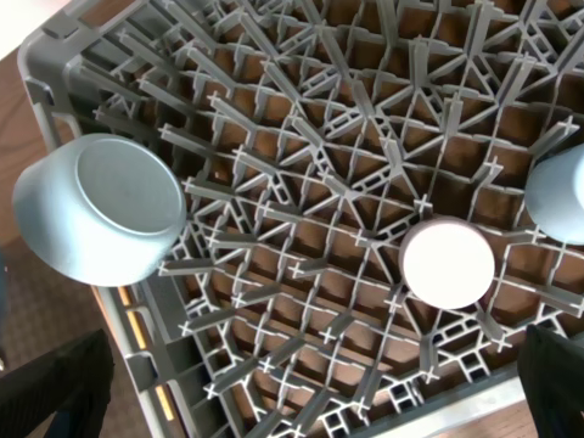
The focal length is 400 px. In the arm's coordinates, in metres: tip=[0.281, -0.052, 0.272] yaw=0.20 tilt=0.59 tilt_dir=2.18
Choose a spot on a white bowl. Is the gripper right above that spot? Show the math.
White bowl: pixel (99, 198)
Going straight down, the gripper lands at: (391, 294)
Gap right in the picture ≈ -0.184 m
Gap up in the picture ≈ 0.064 m
Picture right, in the arm's axes = (cos(yaw), sin(yaw)) = (cos(0.20), sin(0.20)) = (0.980, 0.199)
Picture up, in the arm's axes = (-sin(yaw), cos(yaw)) = (-0.199, 0.980)
Move = gap right * picture right + gap up * picture up = -0.184 * (0.980, 0.199) + 0.064 * (-0.199, 0.980) = (-0.193, 0.026) m
Target = tip + move = (0.281, -0.052) + (-0.193, 0.026) = (0.088, -0.026) m
Distance to move = sqrt((-0.193)^2 + 0.026^2) = 0.195 m
Lined up (within 0.02 m)? 0.195 >= 0.02, so no
